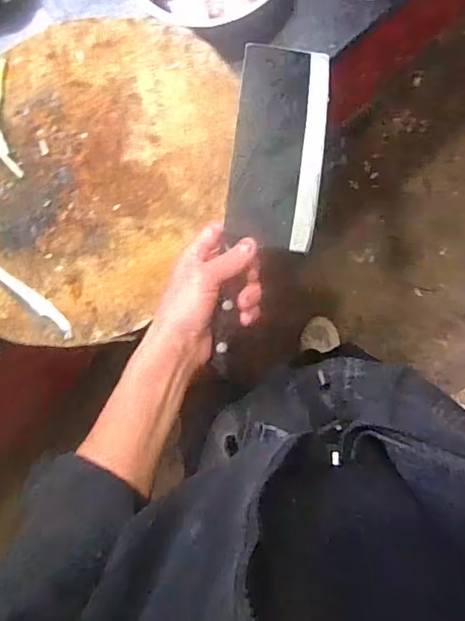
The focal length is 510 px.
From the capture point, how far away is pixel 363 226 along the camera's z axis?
134.9 cm

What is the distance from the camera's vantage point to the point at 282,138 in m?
0.443

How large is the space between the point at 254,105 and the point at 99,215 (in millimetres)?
230

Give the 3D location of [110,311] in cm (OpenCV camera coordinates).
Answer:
(-14.0, -0.1, 58.4)

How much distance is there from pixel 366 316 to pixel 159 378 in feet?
3.370

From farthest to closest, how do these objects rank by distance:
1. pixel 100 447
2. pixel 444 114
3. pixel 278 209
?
1. pixel 444 114
2. pixel 278 209
3. pixel 100 447

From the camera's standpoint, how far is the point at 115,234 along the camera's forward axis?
57.2 centimetres

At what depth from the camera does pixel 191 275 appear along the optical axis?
1.364 feet

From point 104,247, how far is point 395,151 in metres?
0.966

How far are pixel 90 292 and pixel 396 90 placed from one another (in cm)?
109.7

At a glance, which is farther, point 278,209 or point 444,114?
point 444,114

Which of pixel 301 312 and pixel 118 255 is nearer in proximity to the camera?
pixel 118 255

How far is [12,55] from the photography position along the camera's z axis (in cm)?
56.1

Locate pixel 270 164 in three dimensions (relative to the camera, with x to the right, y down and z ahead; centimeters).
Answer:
(3.4, -13.2, 44.4)

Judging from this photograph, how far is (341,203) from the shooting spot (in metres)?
1.357

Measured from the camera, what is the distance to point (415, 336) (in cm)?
129.5

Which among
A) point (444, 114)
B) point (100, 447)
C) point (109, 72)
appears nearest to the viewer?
point (100, 447)

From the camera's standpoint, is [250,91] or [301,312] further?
[301,312]

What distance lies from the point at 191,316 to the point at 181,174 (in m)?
0.214

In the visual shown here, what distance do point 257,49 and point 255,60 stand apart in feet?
0.035

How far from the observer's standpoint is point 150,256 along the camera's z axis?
0.572m

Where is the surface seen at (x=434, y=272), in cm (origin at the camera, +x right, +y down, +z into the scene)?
(51.0, -10.1, 128.8)

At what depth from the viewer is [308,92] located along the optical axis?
0.445 metres
